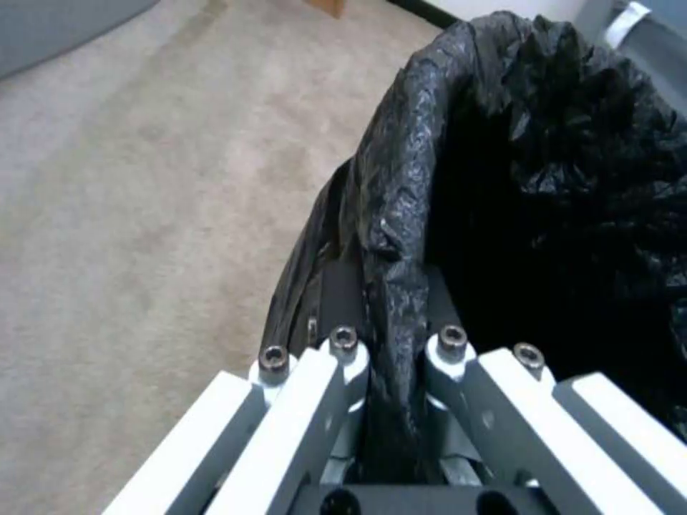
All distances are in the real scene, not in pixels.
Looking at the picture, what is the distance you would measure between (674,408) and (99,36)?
0.866m

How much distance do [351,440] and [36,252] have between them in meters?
0.477

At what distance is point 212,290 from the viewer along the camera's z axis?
450 mm

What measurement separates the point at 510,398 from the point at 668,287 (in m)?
0.185

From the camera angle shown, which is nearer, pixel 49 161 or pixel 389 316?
pixel 389 316

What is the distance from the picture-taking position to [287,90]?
75.9 cm

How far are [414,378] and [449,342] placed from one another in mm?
12

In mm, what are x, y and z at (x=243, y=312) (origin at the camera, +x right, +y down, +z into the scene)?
(-127, 53, 448)

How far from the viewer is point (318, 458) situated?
7.6cm

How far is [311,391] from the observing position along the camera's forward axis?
77 millimetres

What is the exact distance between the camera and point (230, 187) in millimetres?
555

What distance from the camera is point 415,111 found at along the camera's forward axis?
121mm

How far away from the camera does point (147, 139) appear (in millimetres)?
554

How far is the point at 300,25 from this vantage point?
95.6 centimetres

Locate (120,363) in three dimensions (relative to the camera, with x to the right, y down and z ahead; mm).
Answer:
(-238, 86, 371)

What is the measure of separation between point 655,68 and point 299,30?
2.914 ft

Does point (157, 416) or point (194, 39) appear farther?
point (194, 39)

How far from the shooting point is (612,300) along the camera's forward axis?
0.204 metres

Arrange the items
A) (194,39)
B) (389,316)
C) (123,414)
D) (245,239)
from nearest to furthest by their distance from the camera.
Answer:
1. (389,316)
2. (123,414)
3. (245,239)
4. (194,39)

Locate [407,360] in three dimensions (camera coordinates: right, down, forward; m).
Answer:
(0.017, 0.021, 0.092)

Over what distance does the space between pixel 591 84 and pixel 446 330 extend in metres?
0.132

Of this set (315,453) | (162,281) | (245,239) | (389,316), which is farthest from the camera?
(245,239)

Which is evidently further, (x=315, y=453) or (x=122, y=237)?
(x=122, y=237)
